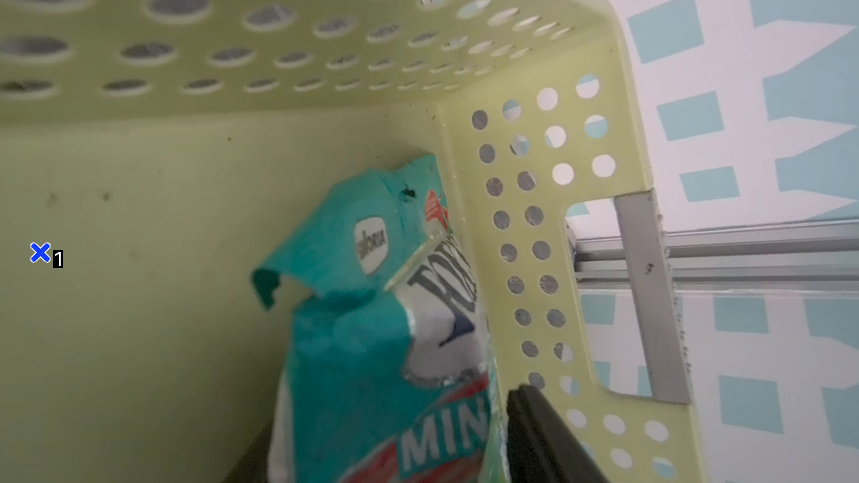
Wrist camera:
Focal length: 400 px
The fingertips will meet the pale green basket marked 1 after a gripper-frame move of 72 mm left, 46 mm up and 0 mm back.
